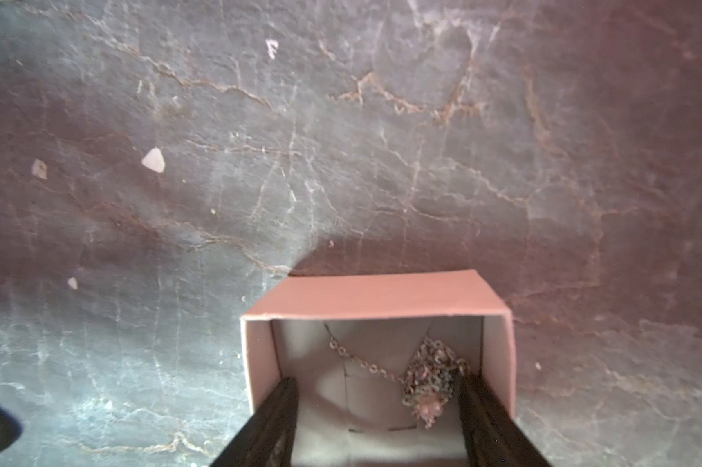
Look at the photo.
end-effector offset to the box at (386, 448): Right 4 mm / down 23 mm / back 3 mm.
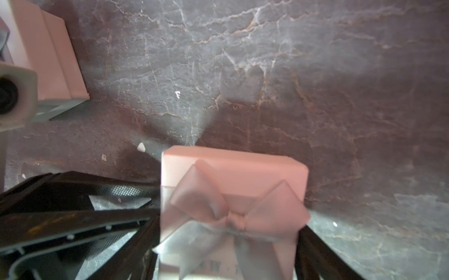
end-effector offset to the box at (248, 174): Right 12 mm / up 40 mm / back 3 mm.
